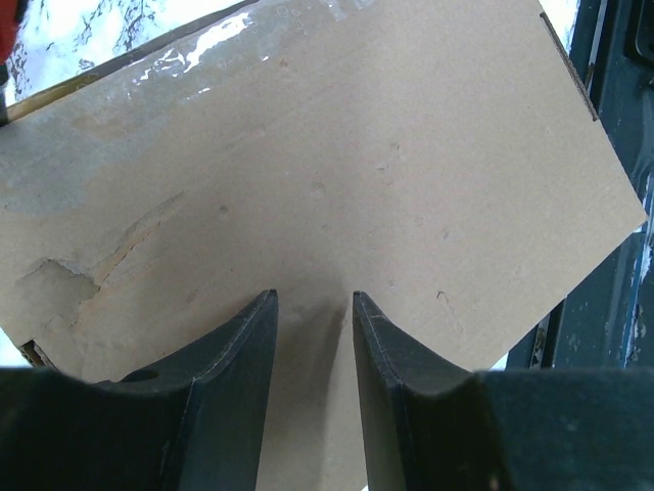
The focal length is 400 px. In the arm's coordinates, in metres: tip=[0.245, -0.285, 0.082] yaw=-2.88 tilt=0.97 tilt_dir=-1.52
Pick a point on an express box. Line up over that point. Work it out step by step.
Express box: pixel (389, 153)
Going straight down, the gripper lands at: (308, 299)
Gap right in the image: about 0.033 m
Gap up in the image: about 0.059 m
Image right, in the arm's axes = (cos(yaw), sin(yaw)) = (cos(-2.88), sin(-2.88)) = (-0.966, -0.259)
Image up, in the arm's axes = (-sin(yaw), cos(yaw)) = (0.259, -0.966)
Move = gap right * image right + gap up * image up = 0.033 * (-0.966, -0.259) + 0.059 * (0.259, -0.966) = (-0.017, -0.066) m
Goal = tip + move = (0.245, -0.285) + (-0.017, -0.066) = (0.228, -0.351) m
Length of the move = sqrt((-0.017)^2 + (-0.066)^2) = 0.068 m
Lined up before the move (within 0.02 m)? 0.068 >= 0.02, so no
